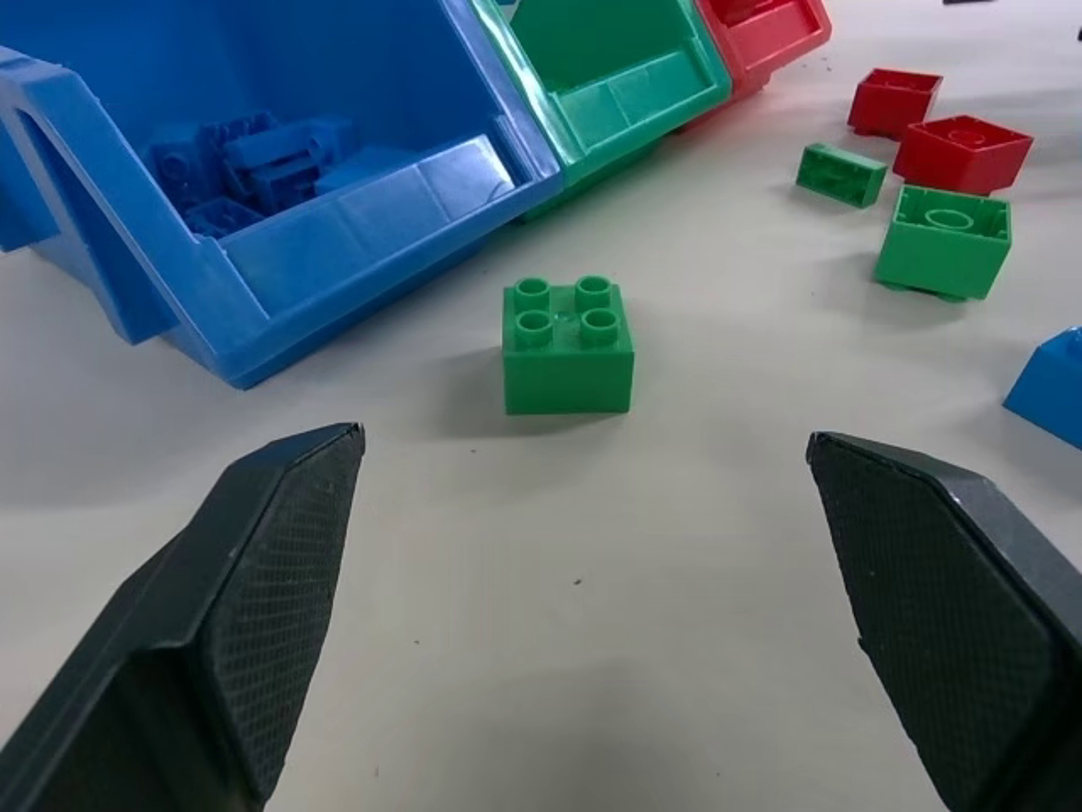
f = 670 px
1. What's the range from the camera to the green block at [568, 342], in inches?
6.3 in.
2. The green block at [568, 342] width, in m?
0.031 m.
